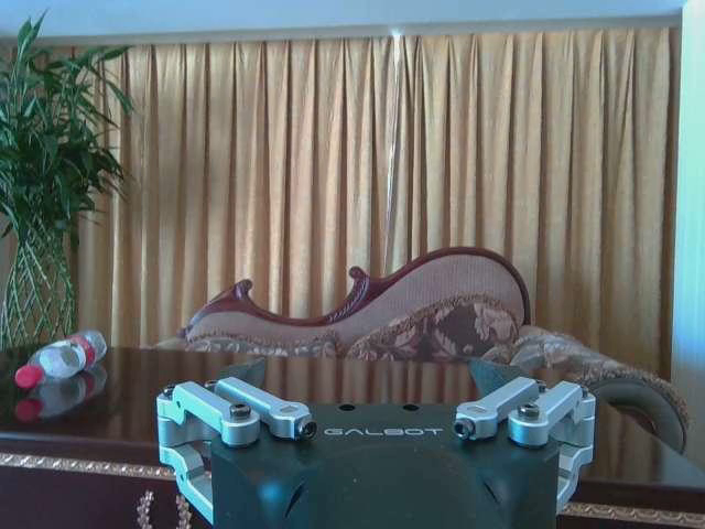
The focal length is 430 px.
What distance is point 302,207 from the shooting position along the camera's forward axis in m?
2.659

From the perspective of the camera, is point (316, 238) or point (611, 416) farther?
point (316, 238)

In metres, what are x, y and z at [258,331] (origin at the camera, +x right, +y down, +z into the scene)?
(-0.429, 0.305, 2.063)

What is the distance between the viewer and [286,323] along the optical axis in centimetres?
211.8

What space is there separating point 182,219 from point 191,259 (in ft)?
0.855

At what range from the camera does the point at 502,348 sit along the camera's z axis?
1.576 m

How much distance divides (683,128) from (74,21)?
126.49 inches

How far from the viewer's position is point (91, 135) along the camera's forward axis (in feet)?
7.406

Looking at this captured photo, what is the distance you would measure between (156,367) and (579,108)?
105.65 inches

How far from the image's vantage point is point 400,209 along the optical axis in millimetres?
2600

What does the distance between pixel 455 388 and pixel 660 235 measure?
2.378 m

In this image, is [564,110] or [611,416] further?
[564,110]

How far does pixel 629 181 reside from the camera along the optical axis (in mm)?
2497

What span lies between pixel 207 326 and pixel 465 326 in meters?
1.210

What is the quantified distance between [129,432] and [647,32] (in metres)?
3.198

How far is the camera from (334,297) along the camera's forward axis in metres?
2.663

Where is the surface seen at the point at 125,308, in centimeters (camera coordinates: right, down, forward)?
(-145.0, 26.3, 278.6)

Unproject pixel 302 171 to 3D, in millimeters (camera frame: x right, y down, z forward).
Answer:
(-281, -593, 2658)

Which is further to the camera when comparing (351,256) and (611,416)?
(351,256)

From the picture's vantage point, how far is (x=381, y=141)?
260.5 centimetres

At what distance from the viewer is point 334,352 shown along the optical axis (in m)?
1.892
